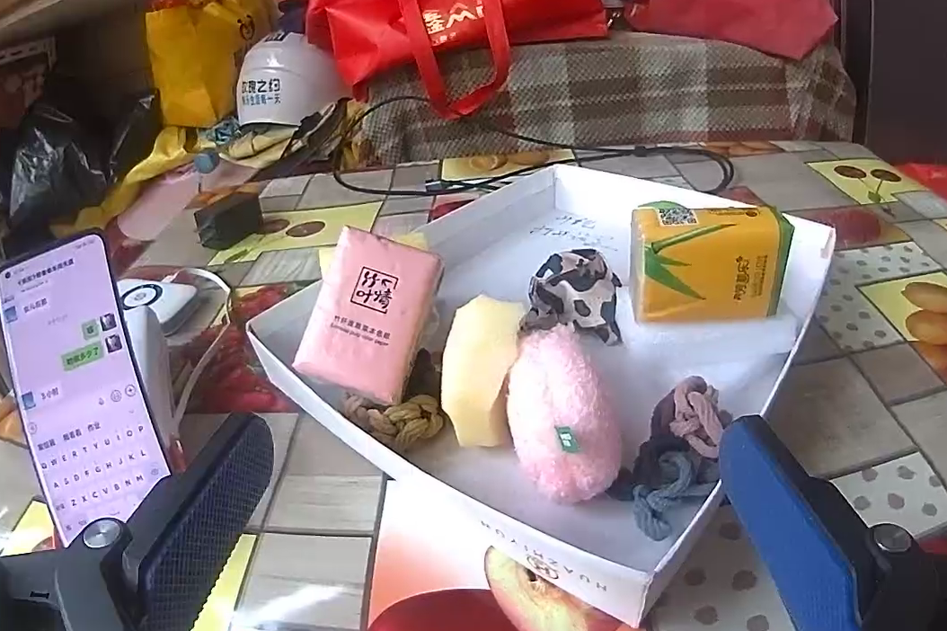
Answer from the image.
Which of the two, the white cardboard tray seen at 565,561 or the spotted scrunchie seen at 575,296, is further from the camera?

spotted scrunchie

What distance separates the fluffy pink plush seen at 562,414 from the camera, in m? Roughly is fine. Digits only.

0.19

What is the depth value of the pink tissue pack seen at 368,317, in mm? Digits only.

239

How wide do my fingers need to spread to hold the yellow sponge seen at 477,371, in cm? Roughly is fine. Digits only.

3

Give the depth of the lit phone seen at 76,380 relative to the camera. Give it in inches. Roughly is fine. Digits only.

8

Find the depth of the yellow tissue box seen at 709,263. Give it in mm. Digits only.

230

